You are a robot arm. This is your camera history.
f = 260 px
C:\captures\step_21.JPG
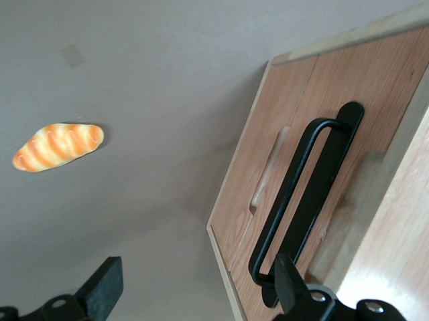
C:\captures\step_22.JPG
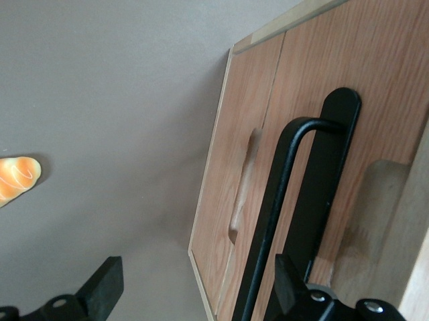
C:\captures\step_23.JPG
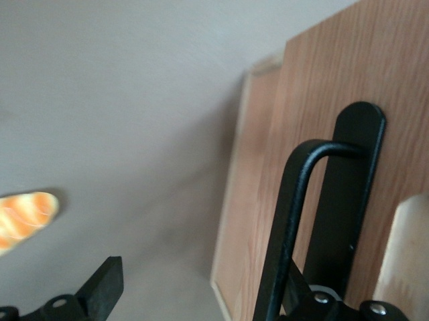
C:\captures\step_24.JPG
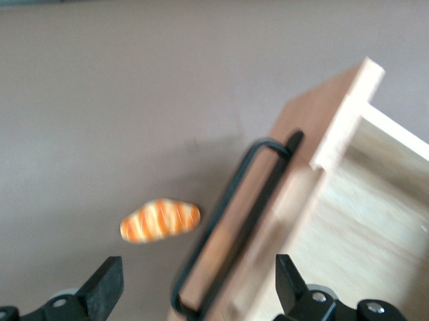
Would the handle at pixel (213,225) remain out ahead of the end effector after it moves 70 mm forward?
no

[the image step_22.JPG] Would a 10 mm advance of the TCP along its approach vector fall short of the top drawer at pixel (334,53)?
yes

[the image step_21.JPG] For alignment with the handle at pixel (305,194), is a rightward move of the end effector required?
yes

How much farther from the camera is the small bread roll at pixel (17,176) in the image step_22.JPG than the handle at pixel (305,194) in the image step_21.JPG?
72 mm

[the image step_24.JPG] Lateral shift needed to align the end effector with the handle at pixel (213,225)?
10 mm to the right

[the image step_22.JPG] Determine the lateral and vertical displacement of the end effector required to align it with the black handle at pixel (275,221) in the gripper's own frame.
47 mm to the right, then 19 mm up

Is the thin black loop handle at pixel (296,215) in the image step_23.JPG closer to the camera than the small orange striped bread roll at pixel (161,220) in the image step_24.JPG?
yes

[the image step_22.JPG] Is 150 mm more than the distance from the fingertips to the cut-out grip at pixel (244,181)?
yes

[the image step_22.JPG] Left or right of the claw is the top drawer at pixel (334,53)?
right

